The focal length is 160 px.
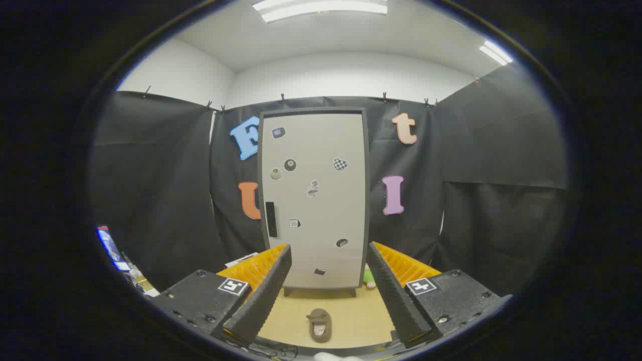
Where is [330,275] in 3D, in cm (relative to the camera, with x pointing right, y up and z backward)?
(1.8, -42.3, -59.3)

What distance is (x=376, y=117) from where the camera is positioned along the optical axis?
1.101 meters

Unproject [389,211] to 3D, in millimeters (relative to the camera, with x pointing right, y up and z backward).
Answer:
(463, -208, -1128)

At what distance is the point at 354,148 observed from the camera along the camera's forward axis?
1.802 feet

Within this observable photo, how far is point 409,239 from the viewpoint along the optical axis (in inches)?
44.45

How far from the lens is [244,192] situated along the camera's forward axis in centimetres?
108.1

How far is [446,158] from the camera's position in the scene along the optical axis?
3.205ft

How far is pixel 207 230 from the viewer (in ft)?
3.260

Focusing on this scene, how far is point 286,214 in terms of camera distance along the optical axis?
57.6 cm

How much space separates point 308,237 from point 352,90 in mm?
1388

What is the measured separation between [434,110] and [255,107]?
4.879 ft

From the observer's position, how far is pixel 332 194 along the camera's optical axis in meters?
0.564

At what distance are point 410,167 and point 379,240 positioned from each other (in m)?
0.676

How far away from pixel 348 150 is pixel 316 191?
19.7 cm

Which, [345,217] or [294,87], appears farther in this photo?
[294,87]

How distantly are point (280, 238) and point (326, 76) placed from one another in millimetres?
1631

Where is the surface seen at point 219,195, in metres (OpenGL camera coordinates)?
(-0.827, -0.078, -1.084)

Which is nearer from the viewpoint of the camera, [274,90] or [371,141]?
[371,141]

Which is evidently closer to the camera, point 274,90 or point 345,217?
point 345,217

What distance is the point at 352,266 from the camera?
584mm

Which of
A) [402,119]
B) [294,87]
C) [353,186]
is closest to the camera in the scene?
[353,186]

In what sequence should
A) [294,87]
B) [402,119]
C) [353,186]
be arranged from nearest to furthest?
[353,186] → [402,119] → [294,87]

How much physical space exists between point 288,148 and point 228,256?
1.223 meters
